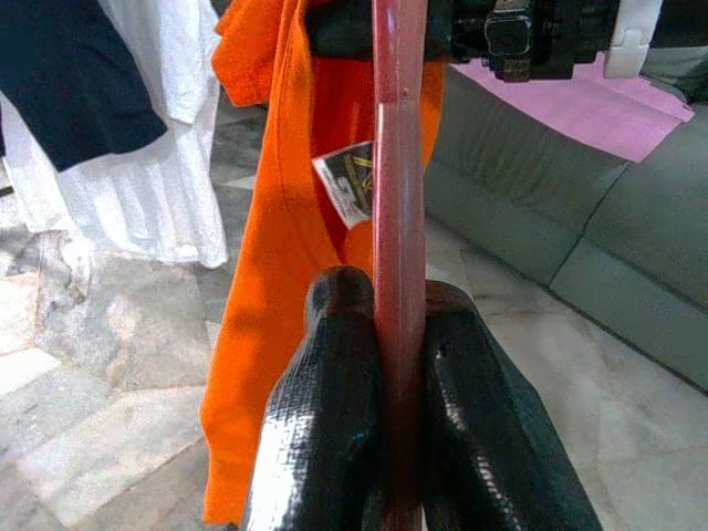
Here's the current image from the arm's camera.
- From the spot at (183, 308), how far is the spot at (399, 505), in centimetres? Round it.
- 93 cm
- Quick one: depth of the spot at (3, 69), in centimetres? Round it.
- 62 cm
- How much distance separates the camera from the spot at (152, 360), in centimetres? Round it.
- 84 cm
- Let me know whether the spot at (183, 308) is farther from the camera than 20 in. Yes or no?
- yes
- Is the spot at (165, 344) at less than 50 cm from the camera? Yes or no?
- no
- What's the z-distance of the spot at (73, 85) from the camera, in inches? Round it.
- 25 in
